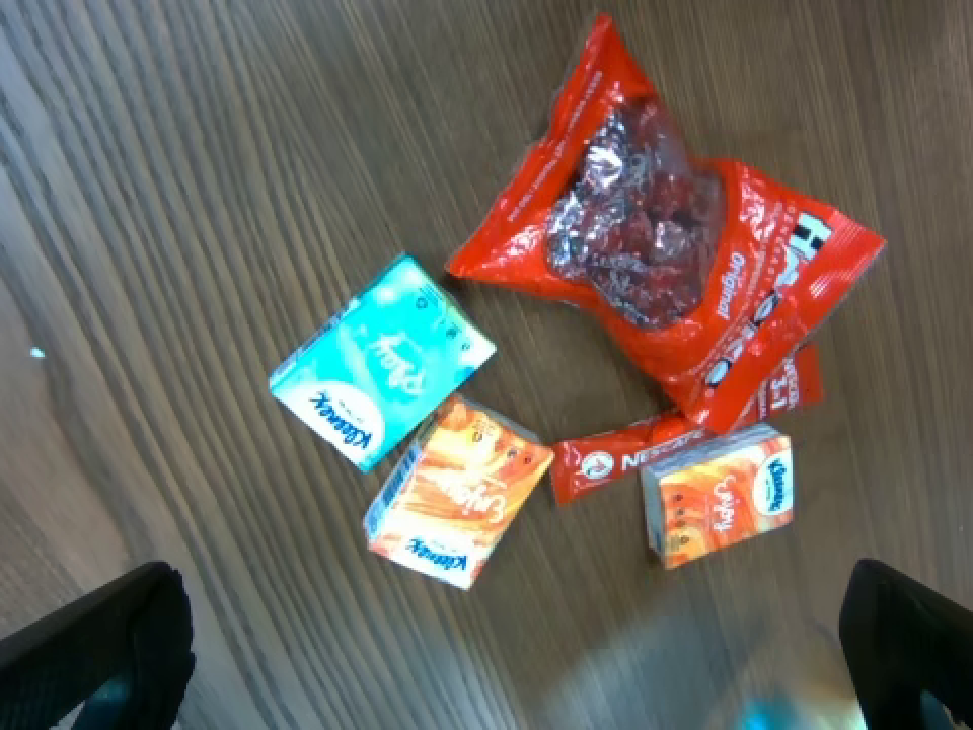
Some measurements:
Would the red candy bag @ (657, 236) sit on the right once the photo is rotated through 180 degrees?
no
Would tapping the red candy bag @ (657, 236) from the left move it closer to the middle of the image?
no
